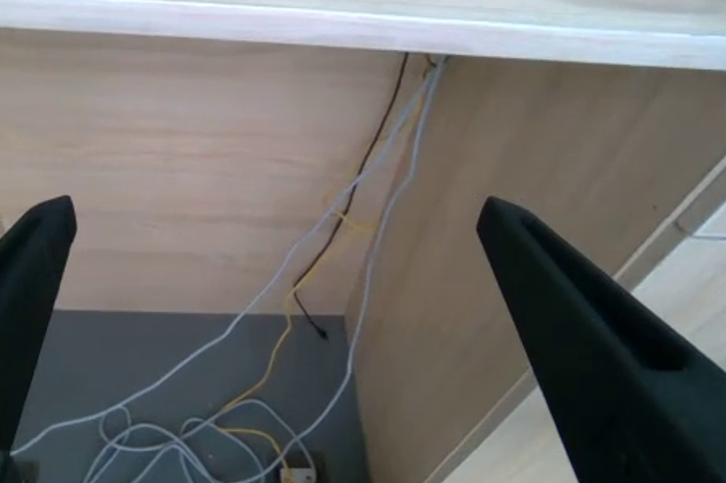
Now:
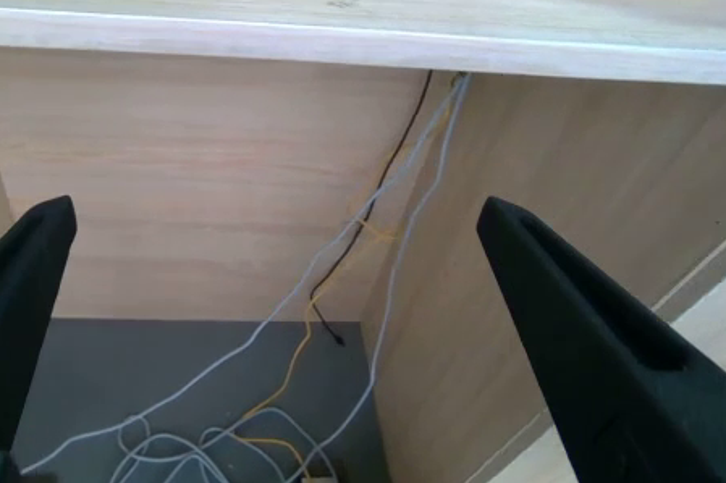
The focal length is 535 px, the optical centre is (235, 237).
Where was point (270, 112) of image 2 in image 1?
[246, 103]
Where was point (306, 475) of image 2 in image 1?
[284, 466]
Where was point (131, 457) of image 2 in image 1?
[112, 446]
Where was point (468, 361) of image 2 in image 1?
[438, 350]
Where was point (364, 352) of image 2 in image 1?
[346, 346]
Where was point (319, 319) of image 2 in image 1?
[302, 312]
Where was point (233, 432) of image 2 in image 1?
[213, 422]
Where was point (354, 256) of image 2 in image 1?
[335, 248]
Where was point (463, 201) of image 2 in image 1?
[437, 192]
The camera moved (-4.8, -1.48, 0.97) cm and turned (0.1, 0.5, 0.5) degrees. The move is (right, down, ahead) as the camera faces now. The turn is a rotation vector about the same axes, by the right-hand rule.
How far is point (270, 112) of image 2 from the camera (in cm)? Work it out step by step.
Match in image 1: (246, 103)
Lens distortion: small
Without the rotation = (246, 103) rotated by (-0.1, -0.5, -0.5) degrees = (240, 104)
Shift in x = 240 - 270 = -30 px
Pixels from centre = 240 - 235 = 5 px
Depth = (focal length × move right - pixels from centre × move ahead) / shift = (535 × (-4.8) - 5 × 0.97) / (-30) = (-2568 - 4.85) / (-30) = -2572.85 / (-30) = 85.8 cm
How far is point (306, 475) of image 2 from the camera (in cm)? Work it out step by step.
Match in image 1: (284, 466)
Lens distortion: small
Without the rotation = (284, 466) rotated by (-0.1, -0.5, -0.5) degrees = (281, 467)
Shift in x = 281 - 306 = -25 px
Pixels from centre = 281 - 235 = 46 px
Depth = (focal length × move right - pixels from centre × move ahead) / shift = (535 × (-4.8) - 46 × 0.97) / (-25) = (-2568 - 44.62) / (-25) = -2612.62 / (-25) = 104.5 cm
